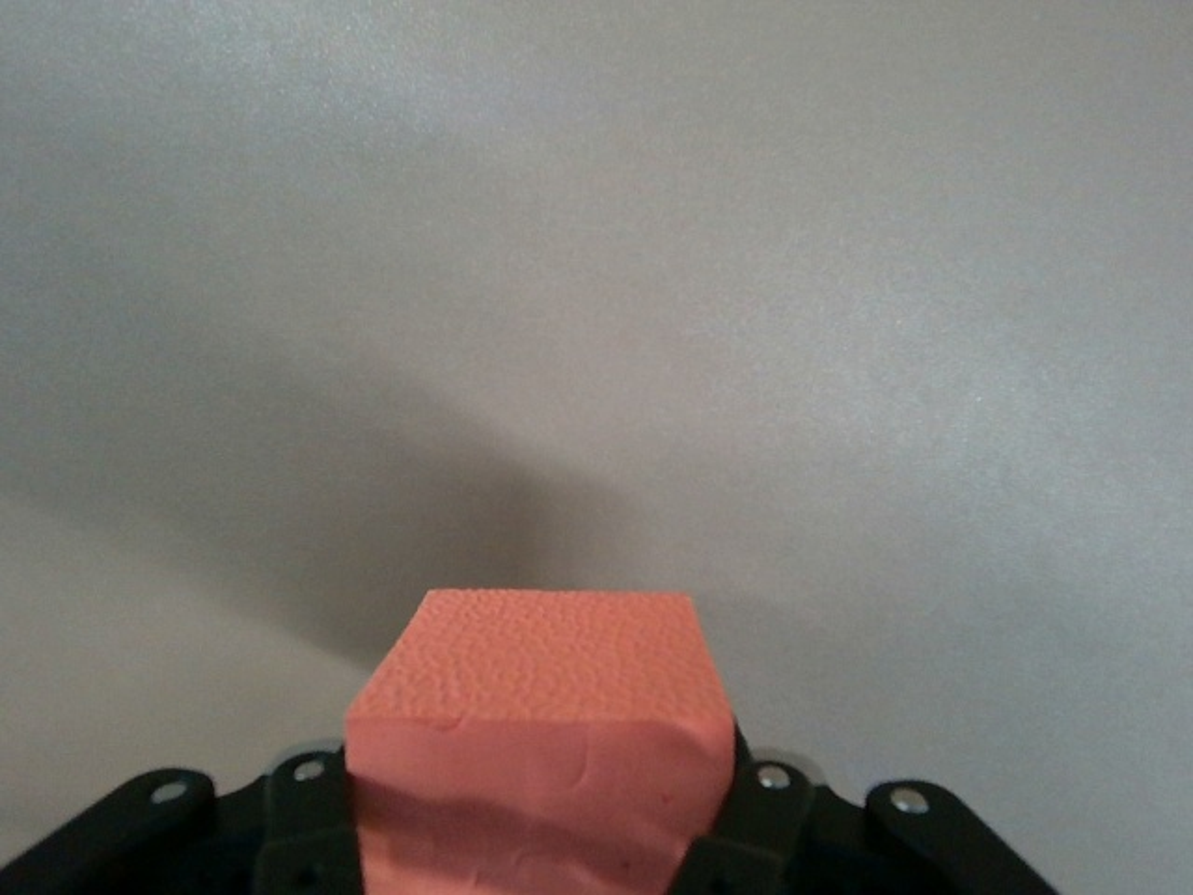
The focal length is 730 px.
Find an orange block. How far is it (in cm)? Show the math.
Position in the image: (541, 735)
Edges: (347, 743), (733, 743)
Size in pixels = 733 - 347 = 386 px
Real size: about 5.8 cm
Depth = focal length * real size / size in pixels = 730 * 5.8 / 386 = 11.0 cm
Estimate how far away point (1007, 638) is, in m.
0.23
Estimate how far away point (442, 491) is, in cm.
21.6
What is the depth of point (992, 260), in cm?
19.9
